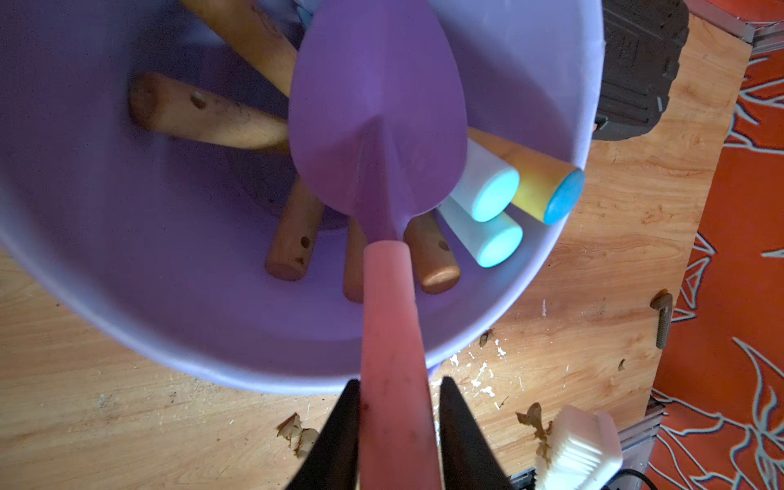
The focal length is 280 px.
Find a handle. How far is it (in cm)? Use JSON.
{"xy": [398, 453], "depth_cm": 6.4}
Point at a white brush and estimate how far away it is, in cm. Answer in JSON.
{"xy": [578, 458], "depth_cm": 17.9}
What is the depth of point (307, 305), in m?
0.138
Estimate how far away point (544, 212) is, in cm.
11.6
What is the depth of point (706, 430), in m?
0.589
